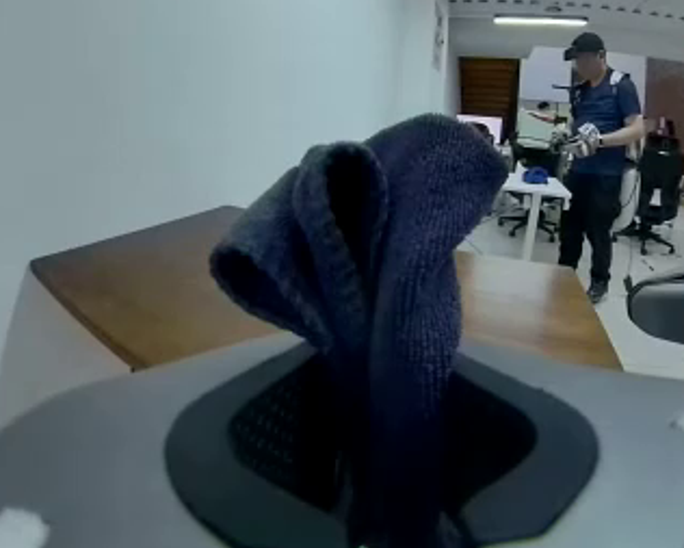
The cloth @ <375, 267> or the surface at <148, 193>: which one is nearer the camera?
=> the cloth @ <375, 267>
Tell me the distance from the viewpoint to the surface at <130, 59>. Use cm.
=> 55.2 cm
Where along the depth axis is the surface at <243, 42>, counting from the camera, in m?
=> 0.788 m
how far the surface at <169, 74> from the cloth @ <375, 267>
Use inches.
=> 33.3 in
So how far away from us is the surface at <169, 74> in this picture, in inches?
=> 25.5 in
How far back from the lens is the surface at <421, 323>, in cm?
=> 7.8 cm
